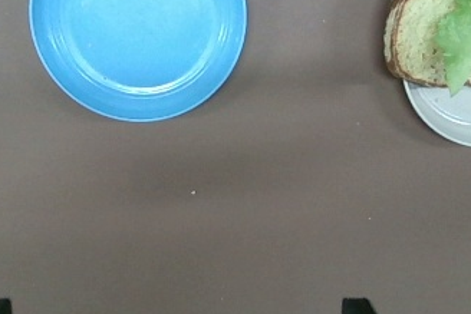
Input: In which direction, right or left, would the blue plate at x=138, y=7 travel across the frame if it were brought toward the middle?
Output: Right
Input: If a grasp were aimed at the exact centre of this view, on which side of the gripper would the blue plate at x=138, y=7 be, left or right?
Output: Left
